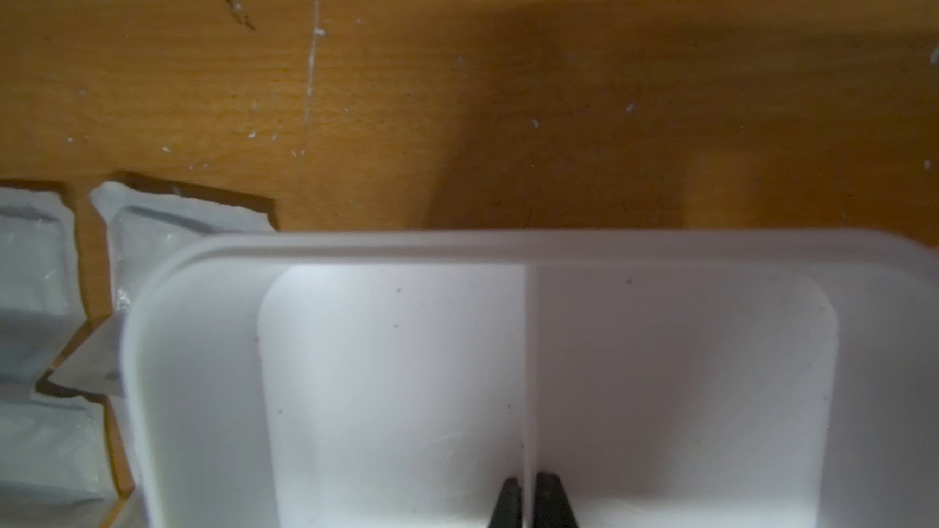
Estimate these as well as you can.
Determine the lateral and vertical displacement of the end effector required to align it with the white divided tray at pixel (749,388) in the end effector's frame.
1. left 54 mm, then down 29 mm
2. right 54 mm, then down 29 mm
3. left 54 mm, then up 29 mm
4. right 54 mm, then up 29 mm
4. right 54 mm, then up 29 mm
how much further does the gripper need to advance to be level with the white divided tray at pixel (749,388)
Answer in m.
0.006 m
